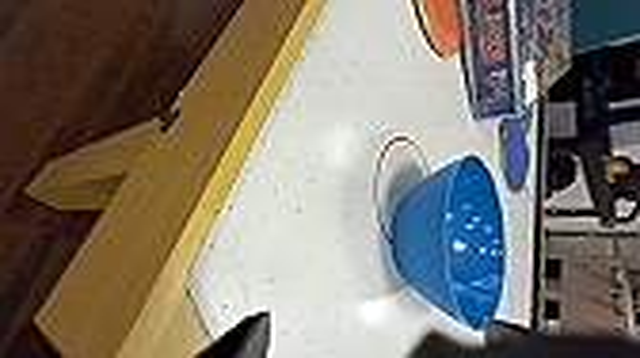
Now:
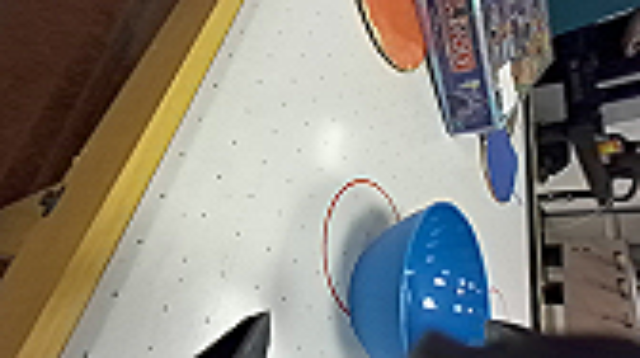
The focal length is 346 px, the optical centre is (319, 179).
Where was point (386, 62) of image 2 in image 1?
[429, 47]
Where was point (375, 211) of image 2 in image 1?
[414, 166]
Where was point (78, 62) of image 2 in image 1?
[126, 36]
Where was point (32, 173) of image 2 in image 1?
[79, 132]
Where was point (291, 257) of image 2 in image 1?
[353, 184]
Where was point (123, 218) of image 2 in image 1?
[263, 113]
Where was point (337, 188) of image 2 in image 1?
[387, 139]
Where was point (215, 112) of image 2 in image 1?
[311, 57]
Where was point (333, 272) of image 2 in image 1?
[382, 204]
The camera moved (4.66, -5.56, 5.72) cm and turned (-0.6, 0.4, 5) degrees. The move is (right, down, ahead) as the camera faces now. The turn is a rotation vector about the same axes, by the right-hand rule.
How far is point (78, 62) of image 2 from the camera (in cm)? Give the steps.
In image 1: (126, 36)
Lens distortion: small
Corrected for the turn = (126, 36) rotated by (0.6, -0.4, -5) degrees = (110, 49)
Shift in x = 110 - 78 = 32 px
Pixels from centre = 110 - 319 = -209 px
Depth = (focal length × move right - pixels from centre × move ahead) / shift = (346 × 4.66 - (-209) × 5.72) / 32 = (1612.36 - (-1195.48)) / 32 = 2807.84 / 32 = 87.7 cm
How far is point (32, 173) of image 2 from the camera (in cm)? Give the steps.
In image 1: (79, 132)
Lens distortion: small
Corrected for the turn = (79, 132) rotated by (0.6, -0.4, -5) degrees = (72, 149)
Shift in x = 72 - 32 = 40 px
Pixels from centre = 72 - 319 = -247 px
Depth = (focal length × move right - pixels from centre × move ahead) / shift = (346 × 4.66 - (-247) × 5.72) / 40 = (1612.36 - (-1412.84)) / 40 = 3025.2 / 40 = 75.6 cm
